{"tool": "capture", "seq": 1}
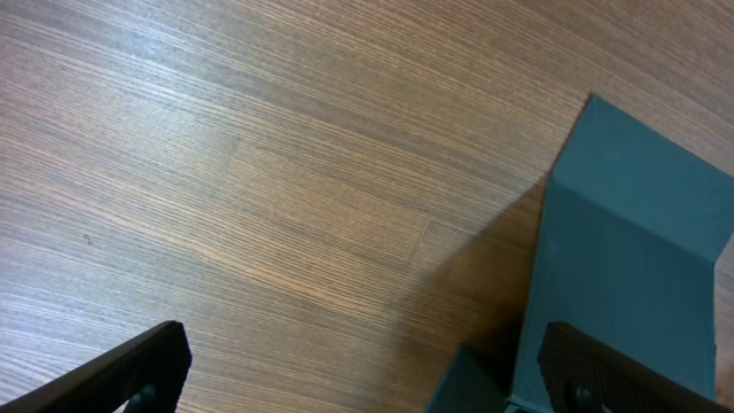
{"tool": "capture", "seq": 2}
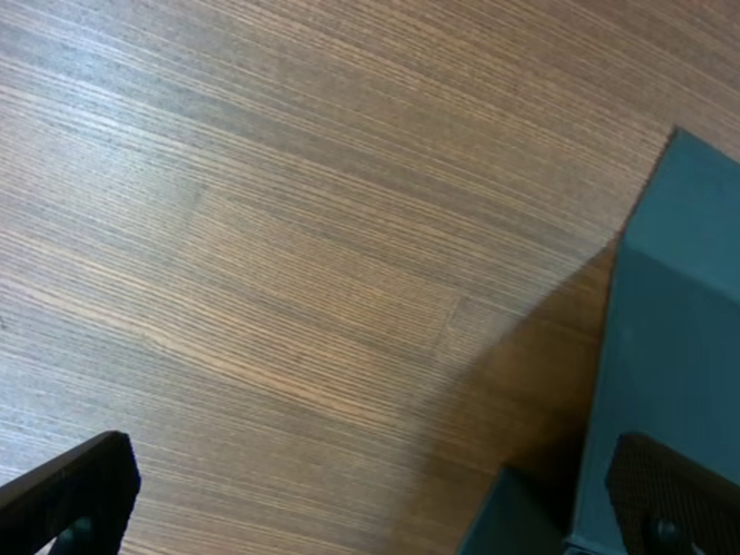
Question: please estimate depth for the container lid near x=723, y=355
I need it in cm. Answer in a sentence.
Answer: Looking through the camera, the container lid near x=723, y=355 is about 31.3 centimeters away.

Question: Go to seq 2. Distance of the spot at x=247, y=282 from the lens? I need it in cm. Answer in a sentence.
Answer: From where the picture was taken, the spot at x=247, y=282 is about 29.3 centimeters away.

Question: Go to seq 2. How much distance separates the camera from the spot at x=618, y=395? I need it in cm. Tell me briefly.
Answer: The spot at x=618, y=395 sits 27.9 centimeters from the camera.

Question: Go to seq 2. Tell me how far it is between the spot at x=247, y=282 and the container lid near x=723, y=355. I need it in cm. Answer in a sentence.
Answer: In the real scene, the spot at x=247, y=282 and the container lid near x=723, y=355 are separated by 30.1 centimeters, point to point.

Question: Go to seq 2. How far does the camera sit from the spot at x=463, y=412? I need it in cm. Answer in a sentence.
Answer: The z-distance from the camera to the spot at x=463, y=412 is 32.2 centimeters.

